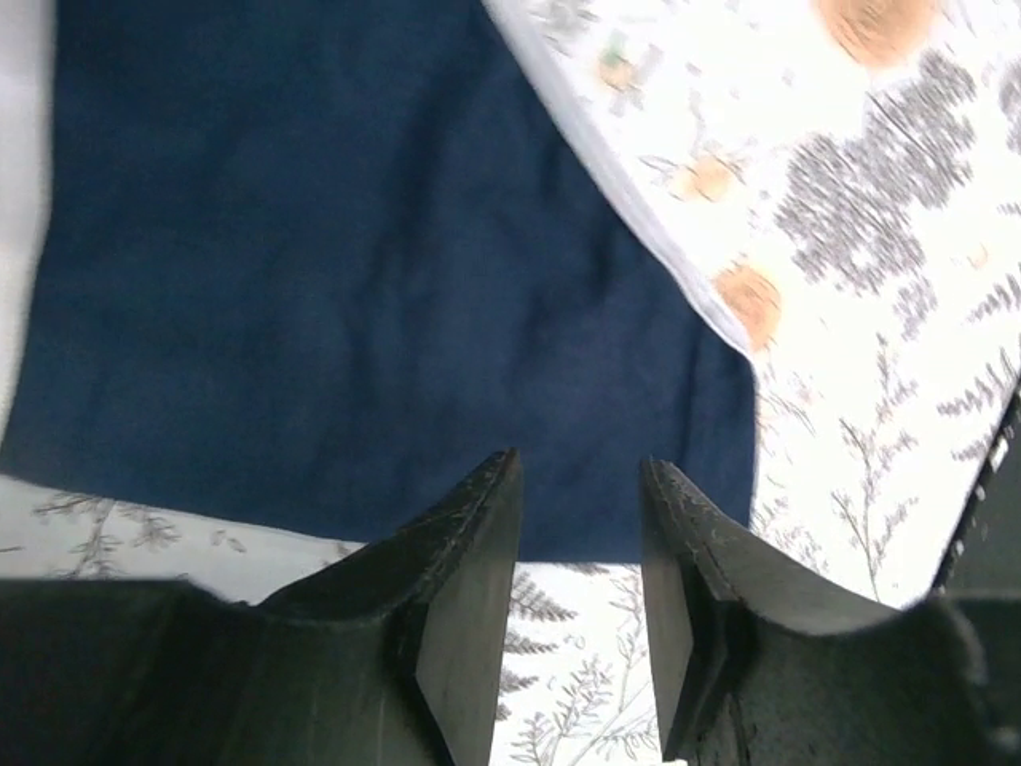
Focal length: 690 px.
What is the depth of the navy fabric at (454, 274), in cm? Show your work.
Actual size ~ 17.1 cm
Edge pixels: (50, 227), (683, 301)
Apparent size = sqrt((683 - 50)**2 + (301 - 227)**2) = 637 px
Depth = focal length * actual size / apparent size = 690 * 17.1 / 637 = 18.5 cm
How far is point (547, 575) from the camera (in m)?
0.222
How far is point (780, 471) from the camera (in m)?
0.235
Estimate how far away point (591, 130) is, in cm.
19.8
